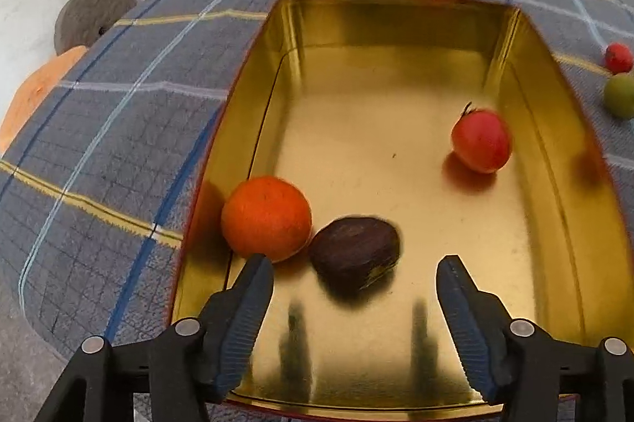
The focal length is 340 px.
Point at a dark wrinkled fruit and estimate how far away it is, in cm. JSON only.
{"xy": [356, 250], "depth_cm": 13.4}
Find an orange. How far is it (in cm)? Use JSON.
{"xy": [266, 215], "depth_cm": 13.4}
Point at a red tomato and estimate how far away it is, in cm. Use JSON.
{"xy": [482, 138], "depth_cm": 16.5}
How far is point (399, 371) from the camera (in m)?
0.126
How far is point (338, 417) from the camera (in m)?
0.079
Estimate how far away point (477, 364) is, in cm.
7.1
